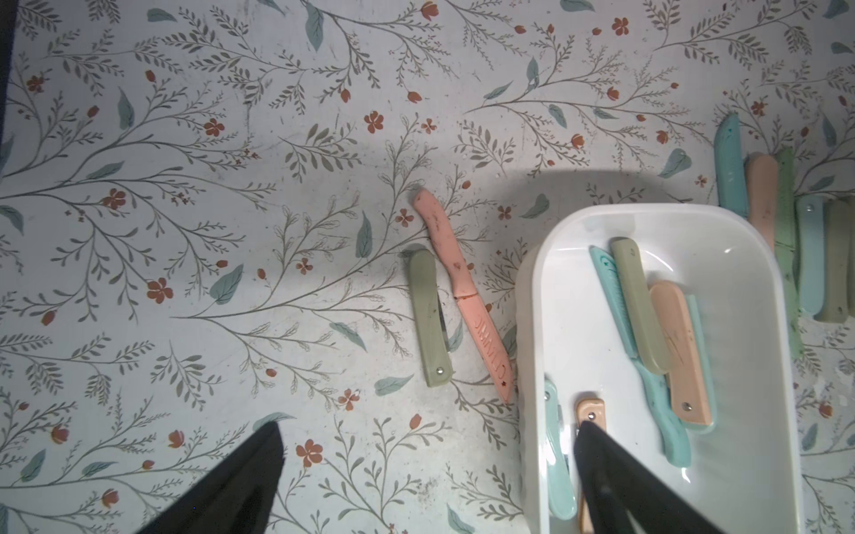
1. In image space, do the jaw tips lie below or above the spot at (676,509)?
Above.
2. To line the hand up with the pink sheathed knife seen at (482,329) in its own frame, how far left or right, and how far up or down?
Right 4.4 cm, down 6.2 cm.
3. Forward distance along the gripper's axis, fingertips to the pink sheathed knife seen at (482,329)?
Approximately 12.9 cm.
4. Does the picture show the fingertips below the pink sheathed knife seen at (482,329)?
Yes.
